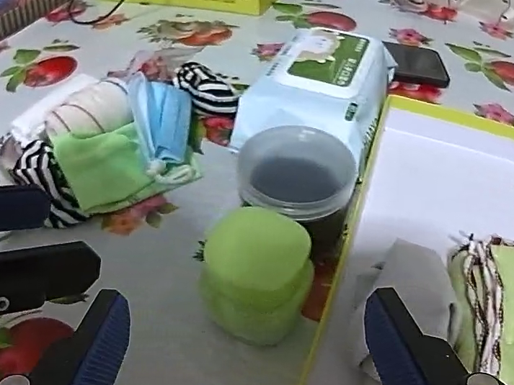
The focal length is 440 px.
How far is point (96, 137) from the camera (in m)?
0.327
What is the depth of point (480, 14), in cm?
55.5
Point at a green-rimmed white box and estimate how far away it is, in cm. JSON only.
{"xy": [447, 174], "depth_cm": 32.7}
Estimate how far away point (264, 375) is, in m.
0.221
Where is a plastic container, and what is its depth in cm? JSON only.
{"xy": [295, 170], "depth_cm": 25.7}
